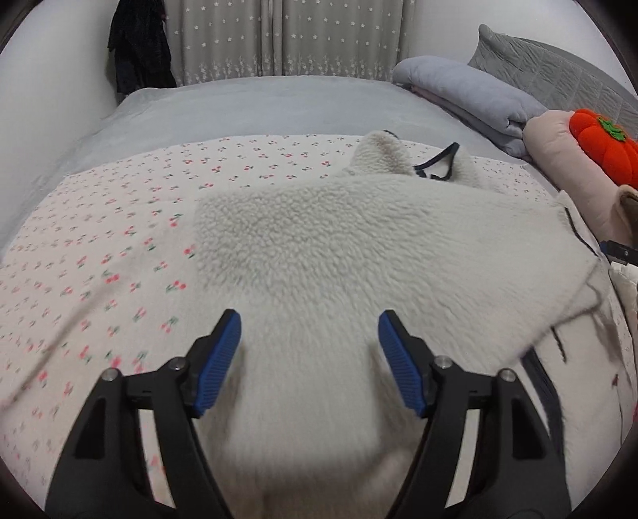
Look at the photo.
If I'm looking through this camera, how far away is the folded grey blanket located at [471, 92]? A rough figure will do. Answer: The range from the camera to the folded grey blanket located at [471, 92] is 60 cm.
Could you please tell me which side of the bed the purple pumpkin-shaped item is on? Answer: It's on the right, but it's orange-red.
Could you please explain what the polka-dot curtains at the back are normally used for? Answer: Curtains are normally used to block light and give privacy.
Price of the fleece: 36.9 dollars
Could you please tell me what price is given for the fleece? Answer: The price given for the fleece is 36.9 dollars.
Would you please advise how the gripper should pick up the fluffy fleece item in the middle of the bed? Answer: Please pinch a loose fold of the fabric gently between both fingers and lift it slowly so it doesn't snag.
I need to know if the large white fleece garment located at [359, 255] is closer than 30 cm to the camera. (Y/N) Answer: Y.
